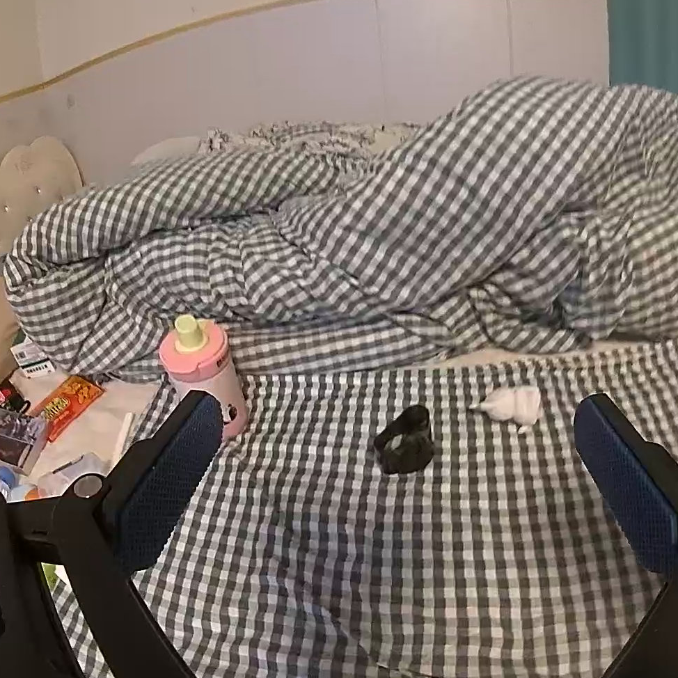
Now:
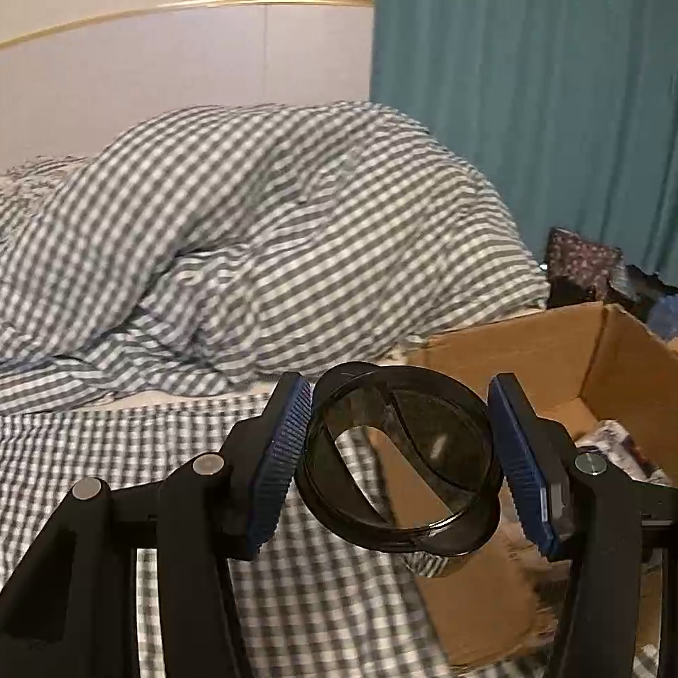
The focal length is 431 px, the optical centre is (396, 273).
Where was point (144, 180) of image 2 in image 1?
[532, 138]
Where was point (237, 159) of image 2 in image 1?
[607, 130]
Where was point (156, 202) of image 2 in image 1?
[545, 161]
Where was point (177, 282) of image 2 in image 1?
[559, 239]
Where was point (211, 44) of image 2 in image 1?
[457, 22]
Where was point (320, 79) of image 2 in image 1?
[565, 62]
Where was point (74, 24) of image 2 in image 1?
out of view
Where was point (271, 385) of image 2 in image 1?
[614, 344]
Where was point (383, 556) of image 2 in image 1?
out of view
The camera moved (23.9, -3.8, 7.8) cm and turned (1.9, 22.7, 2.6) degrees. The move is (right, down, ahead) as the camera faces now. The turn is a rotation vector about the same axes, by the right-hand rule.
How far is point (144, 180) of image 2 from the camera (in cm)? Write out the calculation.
Match in image 1: (532, 138)
Lens distortion: too large to triangulate
Depth ≈ 41.0 cm
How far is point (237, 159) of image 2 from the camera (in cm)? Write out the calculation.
Match in image 1: (607, 130)
Lens distortion: too large to triangulate
Depth ≈ 46.6 cm
